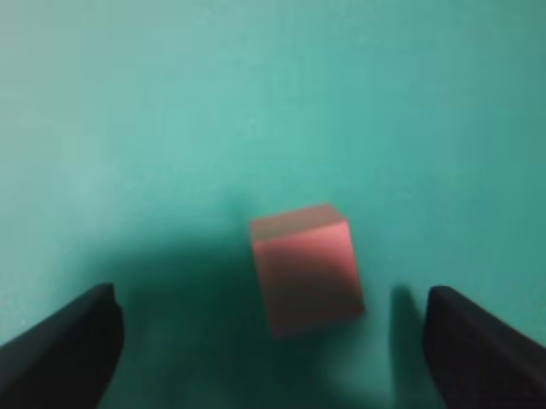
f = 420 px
Confirm or deny: the square-set pink cube at pixel x=304, y=250 is wider than 0.6 inches.
Yes
